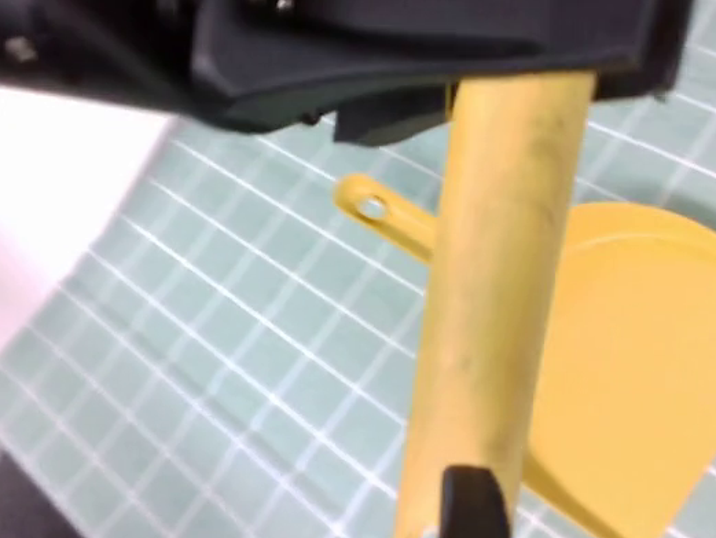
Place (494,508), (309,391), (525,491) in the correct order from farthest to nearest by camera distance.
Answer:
(309,391) → (525,491) → (494,508)

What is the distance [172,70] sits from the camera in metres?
0.144

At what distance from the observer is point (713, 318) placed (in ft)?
1.585

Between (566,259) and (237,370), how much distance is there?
241 mm

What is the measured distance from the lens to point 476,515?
0.096 metres

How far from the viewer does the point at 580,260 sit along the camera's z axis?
1.730 feet

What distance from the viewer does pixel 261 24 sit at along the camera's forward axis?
14.0 centimetres

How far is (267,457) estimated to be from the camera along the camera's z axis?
55.8 centimetres

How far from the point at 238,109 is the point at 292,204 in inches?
18.86

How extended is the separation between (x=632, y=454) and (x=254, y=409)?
0.820ft

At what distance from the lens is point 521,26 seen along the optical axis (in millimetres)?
125

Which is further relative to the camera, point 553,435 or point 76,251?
point 76,251

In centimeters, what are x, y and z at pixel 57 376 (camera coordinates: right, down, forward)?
(-24.0, 8.6, 66.2)

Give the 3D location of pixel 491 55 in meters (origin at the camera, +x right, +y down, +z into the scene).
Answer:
(0.020, -0.032, 0.128)

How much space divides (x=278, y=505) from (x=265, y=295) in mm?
153

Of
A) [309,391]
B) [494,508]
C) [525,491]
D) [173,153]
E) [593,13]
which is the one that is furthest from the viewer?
[173,153]

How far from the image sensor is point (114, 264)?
0.684 metres

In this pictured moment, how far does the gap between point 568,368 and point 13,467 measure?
0.450 meters

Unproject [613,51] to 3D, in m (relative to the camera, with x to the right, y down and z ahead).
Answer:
(0.037, -0.031, 0.122)

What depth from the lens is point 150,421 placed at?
60.8 cm

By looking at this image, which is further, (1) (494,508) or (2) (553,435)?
(2) (553,435)

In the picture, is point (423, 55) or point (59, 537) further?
point (59, 537)

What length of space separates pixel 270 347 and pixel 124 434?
0.428 feet
